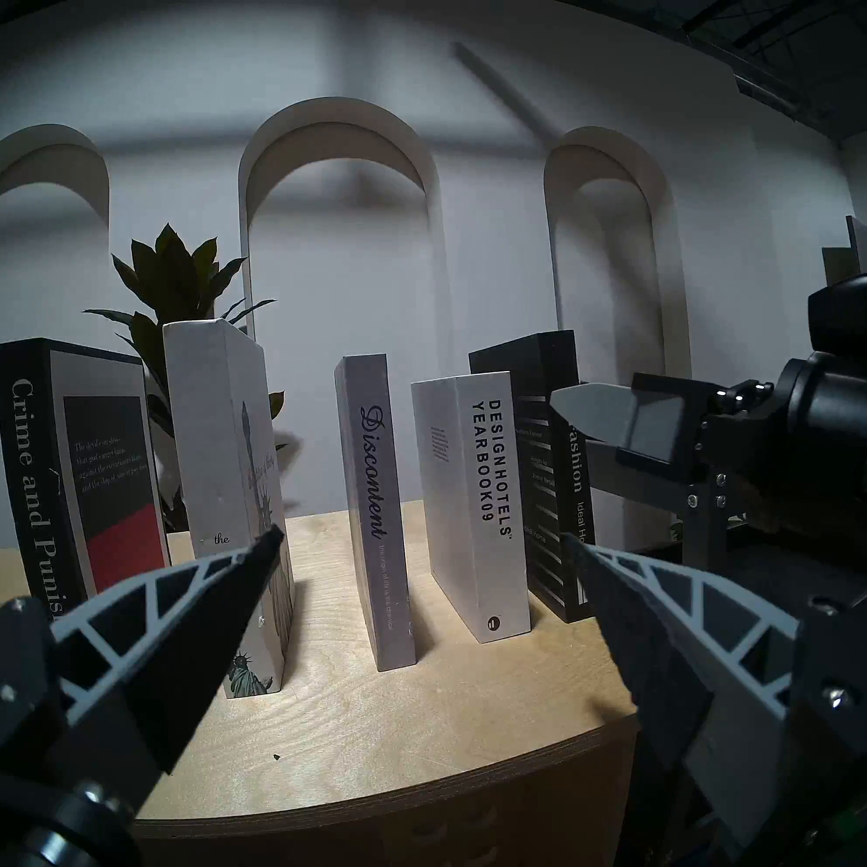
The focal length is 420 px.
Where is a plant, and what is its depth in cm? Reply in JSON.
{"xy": [174, 281], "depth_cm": 118.5}
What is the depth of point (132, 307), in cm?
150.2
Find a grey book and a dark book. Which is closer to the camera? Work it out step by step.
Grey book: pixel (360, 374), depth ≈ 29.4 cm
Dark book: pixel (539, 362), depth ≈ 36.4 cm
Compare the depths: 29.4 < 36.4
Answer: grey book
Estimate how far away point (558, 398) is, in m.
0.208
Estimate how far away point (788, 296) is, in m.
2.565
